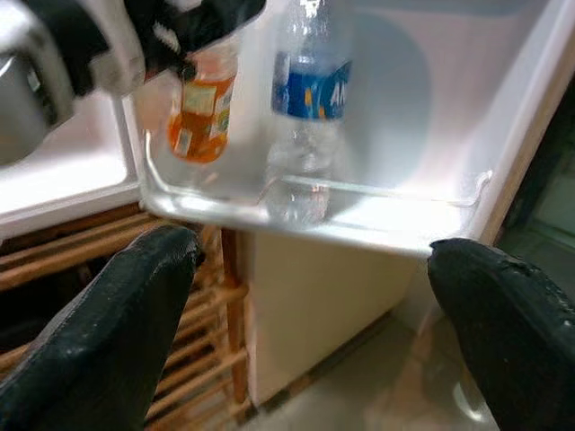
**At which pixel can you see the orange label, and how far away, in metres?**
<201, 118>, 0.298 m

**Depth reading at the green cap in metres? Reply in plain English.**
I can't tell, because I don't see any green cap.

